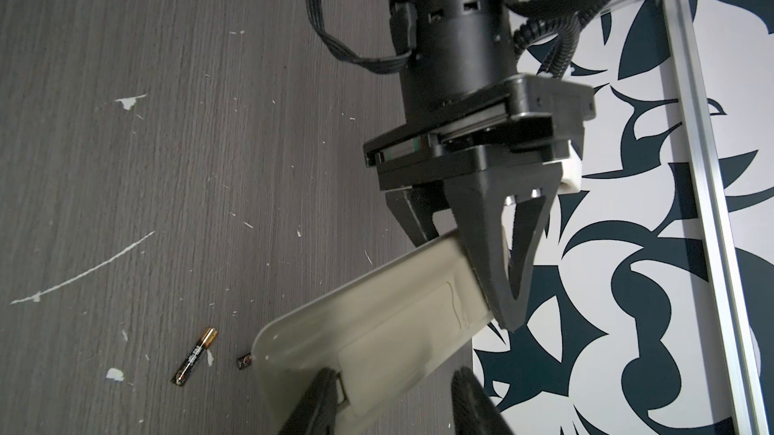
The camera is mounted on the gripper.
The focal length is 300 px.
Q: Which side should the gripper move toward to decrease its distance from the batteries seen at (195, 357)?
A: Left.
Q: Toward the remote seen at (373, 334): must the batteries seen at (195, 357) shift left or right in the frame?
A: Right.
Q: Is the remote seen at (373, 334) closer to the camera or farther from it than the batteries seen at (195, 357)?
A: Closer.
